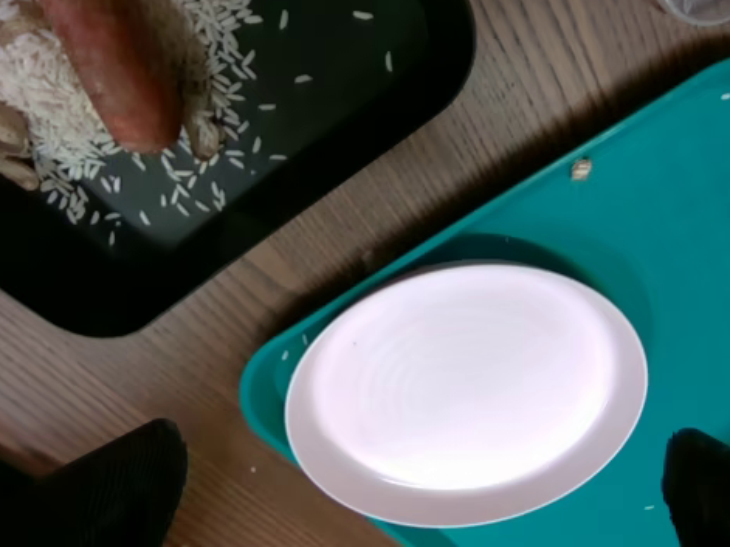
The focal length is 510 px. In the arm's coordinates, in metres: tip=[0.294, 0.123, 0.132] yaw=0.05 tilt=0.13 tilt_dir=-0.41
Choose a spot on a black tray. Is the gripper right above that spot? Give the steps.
Black tray: at (99, 288)
Going straight down, the gripper lands at: (386, 187)
Error right in the image ~ -0.120 m
Error up in the image ~ -0.032 m
Image right, in the arm's axes = (cos(yaw), sin(yaw)) = (cos(0.05), sin(0.05)) = (0.999, 0.050)
Image up, in the arm's axes = (-sin(yaw), cos(yaw)) = (-0.050, 0.999)
Move = error right * image right + error up * image up = -0.120 * (0.999, 0.050) + (-0.032) * (-0.050, 0.999) = (-0.118, -0.038) m
New position = tip + move = (0.294, 0.123) + (-0.118, -0.038) = (0.176, 0.085) m
Length of the move = sqrt((-0.118)**2 + (-0.038)**2) = 0.124 m
Lined up (within 0.02 m)? 0.124 >= 0.02, so no
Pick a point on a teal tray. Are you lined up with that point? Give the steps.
Teal tray: at (678, 231)
Going straight down, the gripper lands at: (386, 187)
Error right in the image ~ 0.139 m
Error up in the image ~ -0.025 m
Image right, in the arm's axes = (cos(yaw), sin(yaw)) = (cos(0.05), sin(0.05)) = (0.999, 0.050)
Image up, in the arm's axes = (-sin(yaw), cos(yaw)) = (-0.050, 0.999)
Move = error right * image right + error up * image up = 0.139 * (0.999, 0.050) + (-0.025) * (-0.050, 0.999) = (0.140, -0.018) m
New position = tip + move = (0.294, 0.123) + (0.140, -0.018) = (0.434, 0.105) m
Length of the move = sqrt(0.140**2 + (-0.018)**2) = 0.141 m
Lined up (within 0.02 m)? 0.141 >= 0.02, so no
